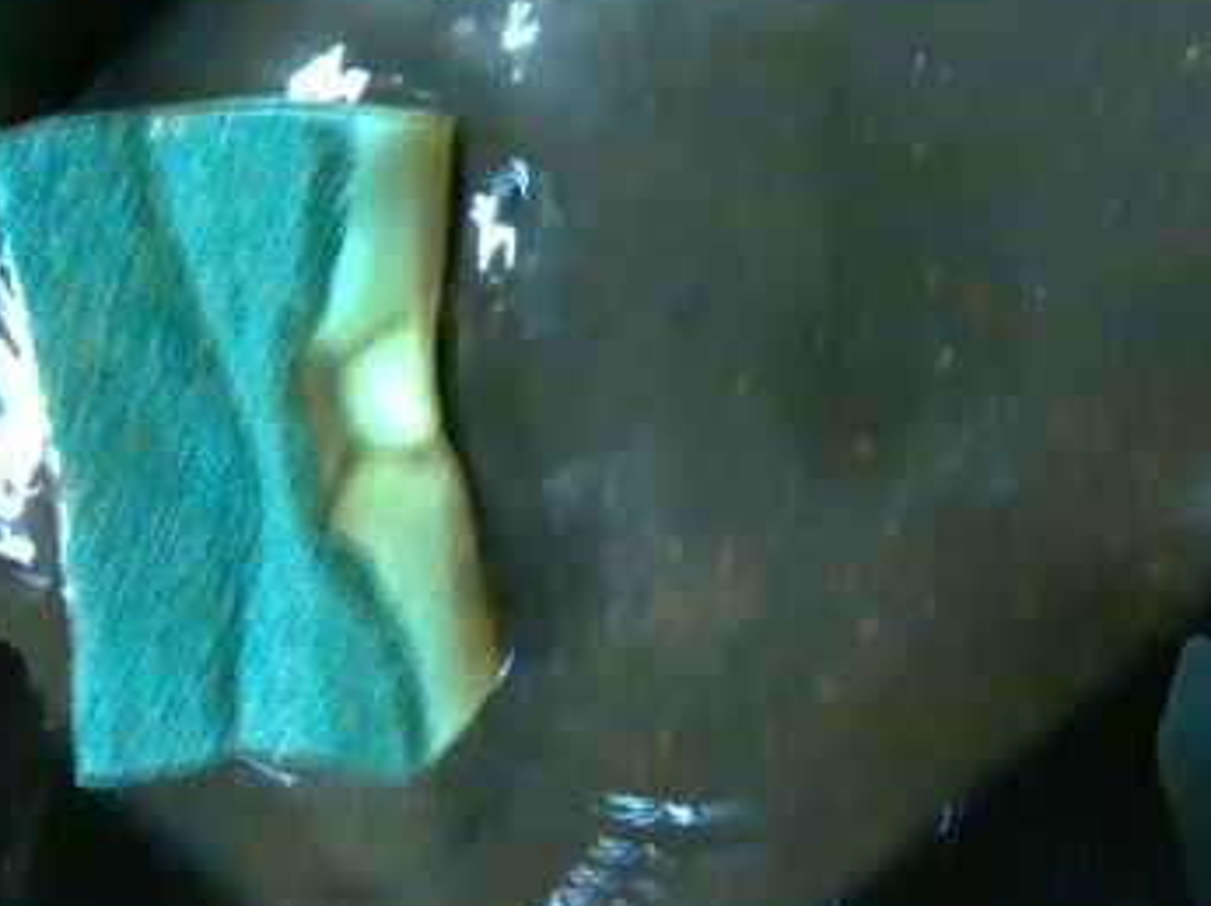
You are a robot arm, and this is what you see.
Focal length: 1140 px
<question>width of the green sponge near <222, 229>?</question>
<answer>~5.0 cm.</answer>
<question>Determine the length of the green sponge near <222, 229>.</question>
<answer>~9.1 cm.</answer>
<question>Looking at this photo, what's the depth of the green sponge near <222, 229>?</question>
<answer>~14.3 cm.</answer>
